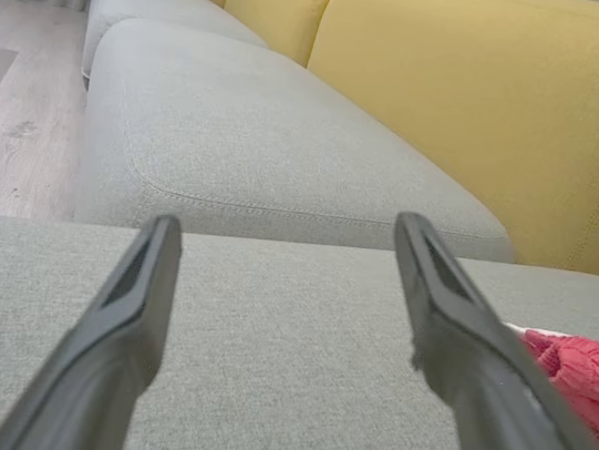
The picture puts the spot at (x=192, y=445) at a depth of 22.5 cm.
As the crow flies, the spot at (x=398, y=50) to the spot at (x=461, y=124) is 31.6 cm.
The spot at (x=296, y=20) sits 168.4 cm from the camera.
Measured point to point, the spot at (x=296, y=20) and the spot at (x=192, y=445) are 163.6 cm apart.
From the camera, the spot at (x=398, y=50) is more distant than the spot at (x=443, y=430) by 91.3 cm.
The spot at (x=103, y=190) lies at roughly 60.5 cm from the camera.
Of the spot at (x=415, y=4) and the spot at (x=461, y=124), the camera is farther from the spot at (x=415, y=4).
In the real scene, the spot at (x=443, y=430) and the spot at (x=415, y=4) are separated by 108.4 cm, point to point.
